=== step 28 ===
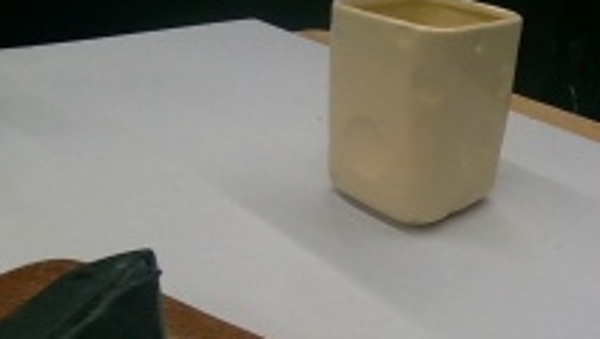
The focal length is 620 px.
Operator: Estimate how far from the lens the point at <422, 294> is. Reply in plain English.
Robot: That's 0.283 metres.
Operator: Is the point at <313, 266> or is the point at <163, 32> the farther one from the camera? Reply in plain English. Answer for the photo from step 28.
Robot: The point at <163, 32> is farther.
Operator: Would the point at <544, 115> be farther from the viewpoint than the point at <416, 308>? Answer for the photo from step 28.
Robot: Yes.
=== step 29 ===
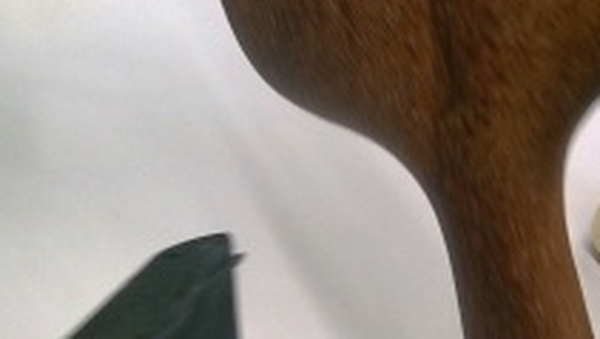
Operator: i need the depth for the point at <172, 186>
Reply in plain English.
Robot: Roughly 0.281 metres from the viewpoint.
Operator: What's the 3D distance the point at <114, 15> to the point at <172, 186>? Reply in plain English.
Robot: It's about 0.166 metres.
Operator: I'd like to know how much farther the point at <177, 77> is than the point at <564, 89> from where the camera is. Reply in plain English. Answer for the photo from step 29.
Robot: Roughly 0.273 metres.
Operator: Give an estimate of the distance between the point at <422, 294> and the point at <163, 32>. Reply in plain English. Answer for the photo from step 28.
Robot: My estimate is 0.503 metres.
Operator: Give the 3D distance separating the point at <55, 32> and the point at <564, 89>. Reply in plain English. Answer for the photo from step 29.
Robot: Roughly 0.346 metres.
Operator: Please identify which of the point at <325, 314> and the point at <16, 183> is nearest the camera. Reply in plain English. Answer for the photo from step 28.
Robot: The point at <325, 314> is closer to the camera.
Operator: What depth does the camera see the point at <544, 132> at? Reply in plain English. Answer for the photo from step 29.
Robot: Roughly 0.082 metres from the viewpoint.
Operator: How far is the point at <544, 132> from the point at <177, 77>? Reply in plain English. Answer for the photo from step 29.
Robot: Best guess: 0.291 metres.
